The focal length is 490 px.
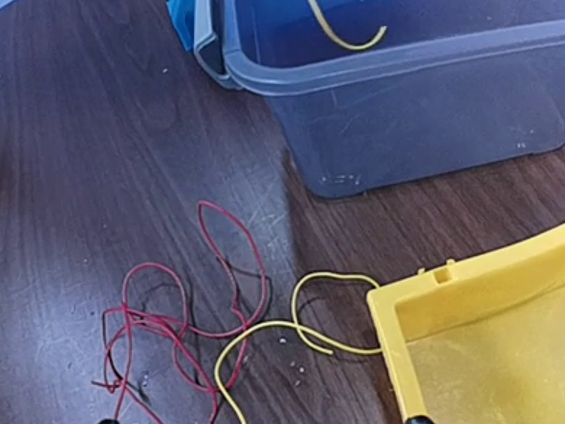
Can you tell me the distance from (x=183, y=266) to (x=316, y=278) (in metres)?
0.09

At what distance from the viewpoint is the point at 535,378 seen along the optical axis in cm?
24.3

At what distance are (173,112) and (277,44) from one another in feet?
0.36

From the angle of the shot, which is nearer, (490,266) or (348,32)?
(490,266)

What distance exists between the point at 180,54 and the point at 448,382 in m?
0.37

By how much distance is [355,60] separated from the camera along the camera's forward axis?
0.21m

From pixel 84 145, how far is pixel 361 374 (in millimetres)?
303

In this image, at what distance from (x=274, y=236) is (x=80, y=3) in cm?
44.3

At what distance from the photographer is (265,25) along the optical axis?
343 mm

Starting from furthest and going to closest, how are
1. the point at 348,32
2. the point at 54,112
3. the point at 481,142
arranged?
the point at 54,112, the point at 348,32, the point at 481,142

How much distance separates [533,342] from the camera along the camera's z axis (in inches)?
9.95

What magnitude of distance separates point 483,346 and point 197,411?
0.558 feet

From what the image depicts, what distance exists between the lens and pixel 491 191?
0.31 metres

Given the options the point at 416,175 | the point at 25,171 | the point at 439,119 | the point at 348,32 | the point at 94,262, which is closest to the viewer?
the point at 439,119

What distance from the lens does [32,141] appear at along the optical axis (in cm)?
43.1

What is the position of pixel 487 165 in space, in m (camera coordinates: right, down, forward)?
(0.142, -0.031, 0.320)

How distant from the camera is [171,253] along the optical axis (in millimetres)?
335

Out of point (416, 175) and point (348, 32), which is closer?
point (416, 175)

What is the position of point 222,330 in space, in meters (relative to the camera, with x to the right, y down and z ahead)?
(-0.037, 0.074, 0.299)

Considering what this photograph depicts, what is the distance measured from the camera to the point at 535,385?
240mm

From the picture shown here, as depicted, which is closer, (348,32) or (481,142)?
(481,142)

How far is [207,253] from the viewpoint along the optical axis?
12.97 inches

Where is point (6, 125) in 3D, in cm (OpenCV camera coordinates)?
(-29.0, -8.9, 45.6)
